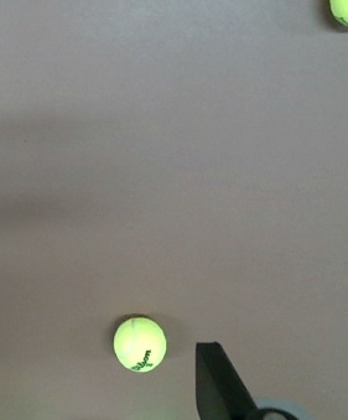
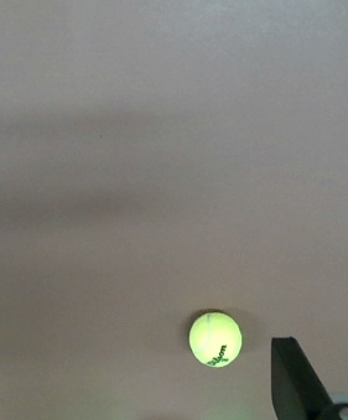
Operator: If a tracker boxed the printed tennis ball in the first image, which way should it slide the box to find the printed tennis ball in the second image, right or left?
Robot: Right
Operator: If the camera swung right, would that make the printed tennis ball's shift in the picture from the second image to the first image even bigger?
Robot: Yes
